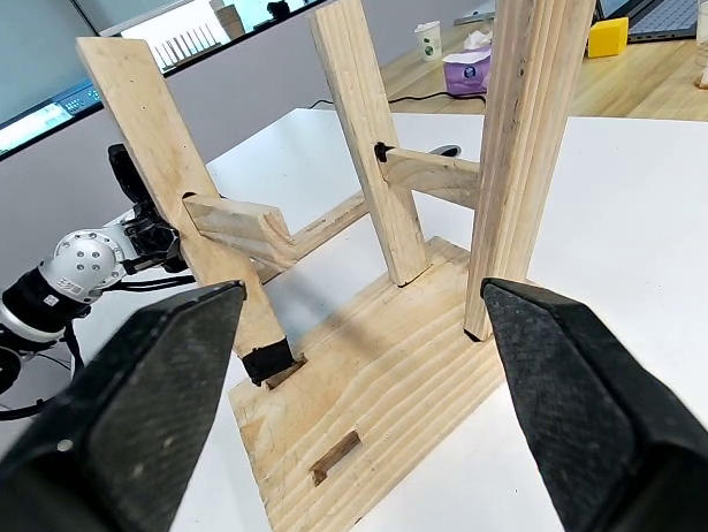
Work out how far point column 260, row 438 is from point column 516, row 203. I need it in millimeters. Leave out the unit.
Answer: 235
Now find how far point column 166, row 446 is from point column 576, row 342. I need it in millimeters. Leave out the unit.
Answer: 76
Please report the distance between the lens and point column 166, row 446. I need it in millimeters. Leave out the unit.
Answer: 63
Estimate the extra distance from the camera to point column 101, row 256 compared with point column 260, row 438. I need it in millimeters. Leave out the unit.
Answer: 67
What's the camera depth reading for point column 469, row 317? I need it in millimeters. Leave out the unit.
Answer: 243
